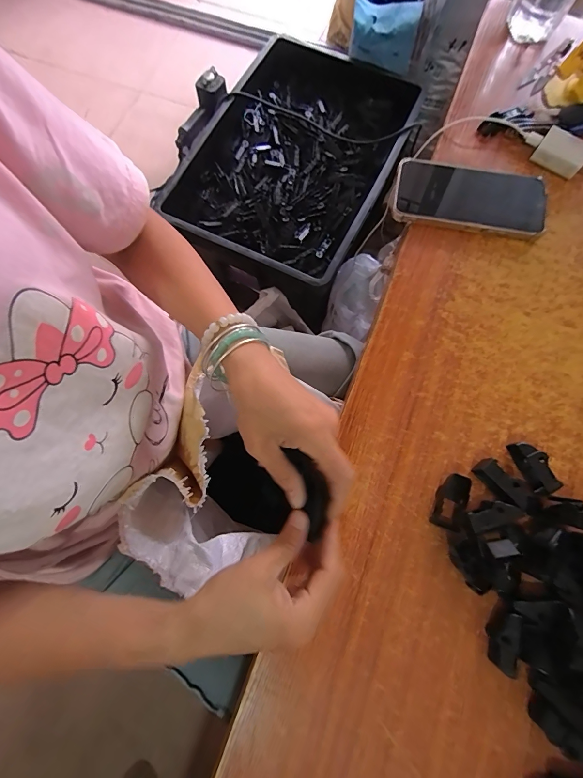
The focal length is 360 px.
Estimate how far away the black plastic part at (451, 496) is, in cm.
32.2
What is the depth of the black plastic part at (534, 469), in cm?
32.9
